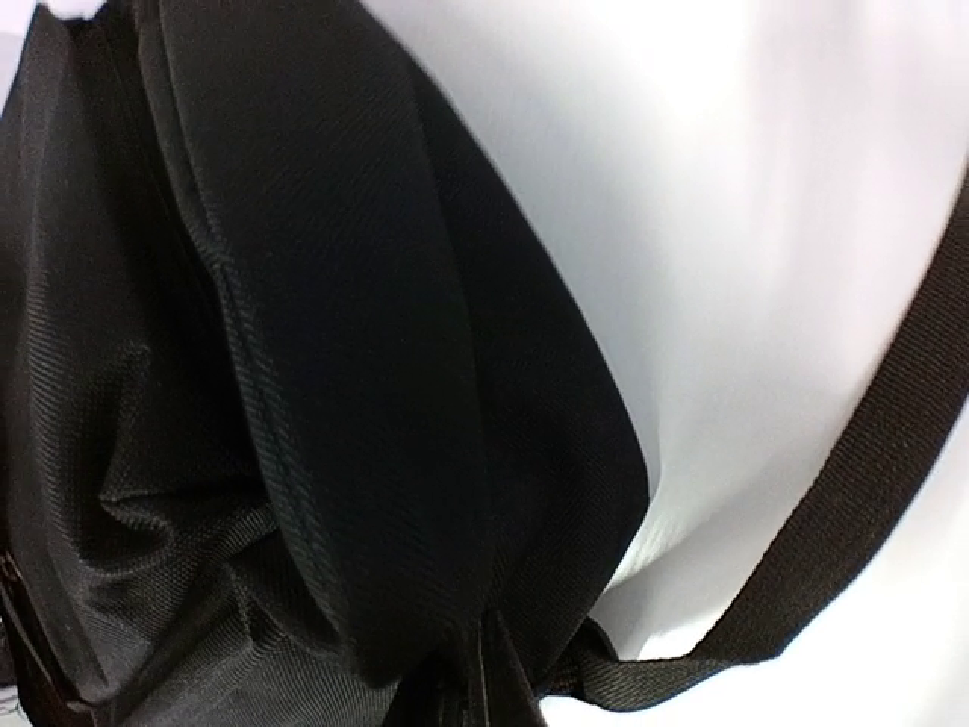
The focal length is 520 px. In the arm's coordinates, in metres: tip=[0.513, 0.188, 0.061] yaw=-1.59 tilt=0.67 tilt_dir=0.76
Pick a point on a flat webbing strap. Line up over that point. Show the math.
Flat webbing strap: at (848, 500)
Going straight down, the gripper lands at: (546, 569)
Error right in the picture ≈ 0.076 m
Error up in the picture ≈ 0.016 m
Picture right, in the arm's axes = (cos(yaw), sin(yaw)) = (cos(-1.59), sin(-1.59)) = (-0.019, -1.000)
Picture up, in the arm's axes = (-sin(yaw), cos(yaw)) = (1.000, -0.019)
Move = error right · picture right + error up · picture up = 0.076 · (-0.019, -1.000) + 0.016 · (1.000, -0.019) = (0.015, -0.076) m
New position = tip + move = (0.513, 0.188) + (0.015, -0.076) = (0.528, 0.112) m
Length of the move = √(0.015² + (-0.076)²) = 0.077 m
Already lined up (within 0.02 m)? 0.077 ≥ 0.02, so no
